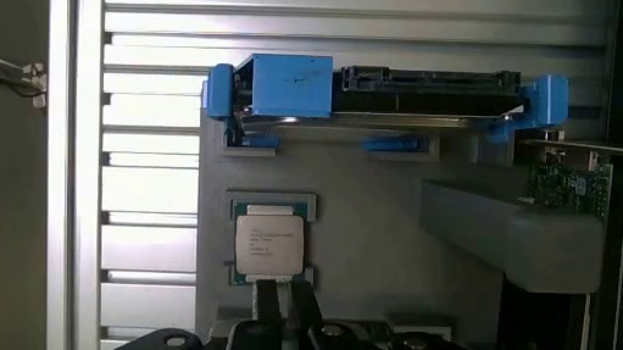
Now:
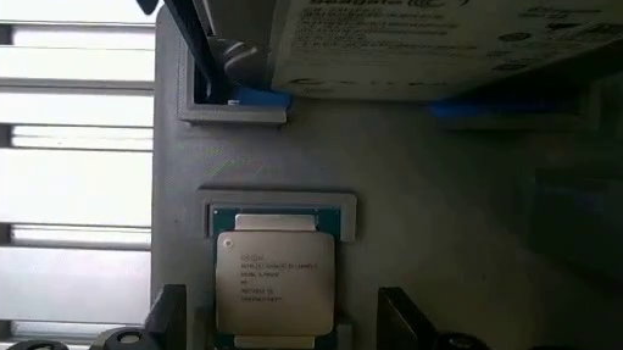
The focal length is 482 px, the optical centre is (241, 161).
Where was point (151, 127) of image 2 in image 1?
[196, 154]
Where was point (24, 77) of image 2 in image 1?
[121, 124]
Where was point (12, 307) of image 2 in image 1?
[112, 262]
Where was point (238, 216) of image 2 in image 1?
[248, 206]
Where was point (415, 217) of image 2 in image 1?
[351, 208]
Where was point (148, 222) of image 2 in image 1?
[194, 210]
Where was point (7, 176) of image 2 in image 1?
[110, 182]
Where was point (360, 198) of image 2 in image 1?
[319, 196]
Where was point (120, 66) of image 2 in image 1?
[178, 118]
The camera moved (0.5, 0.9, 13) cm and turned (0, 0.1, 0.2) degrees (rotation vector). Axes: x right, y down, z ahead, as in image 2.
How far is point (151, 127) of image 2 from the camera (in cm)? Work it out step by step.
In image 1: (196, 154)
Lens distortion: small
With the camera's turn undone = (196, 154) rotated by (0, -0.1, -0.2) degrees = (195, 154)
Disparity in x = 195 - 151 = 44 px
Pixels from centre = 195 - 241 = -46 px
Depth = (focal length * move right - pixels from centre * move ahead) / disparity = (482 * 0.5 - (-46) * 13) / 44 = (241 - (-598)) / 44 = 839 / 44 = 19.1 cm
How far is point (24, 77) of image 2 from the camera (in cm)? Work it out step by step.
In image 1: (121, 124)
Lens distortion: small
With the camera's turn undone = (121, 124) rotated by (0, -0.1, -0.2) degrees = (120, 124)
Disparity in x = 120 - 24 = 96 px
Pixels from centre = 120 - 241 = -121 px
Depth = (focal length * move right - pixels from centre * move ahead) / disparity = (482 * 0.5 - (-121) * 13) / 96 = (241 - (-1573)) / 96 = 1814 / 96 = 18.9 cm
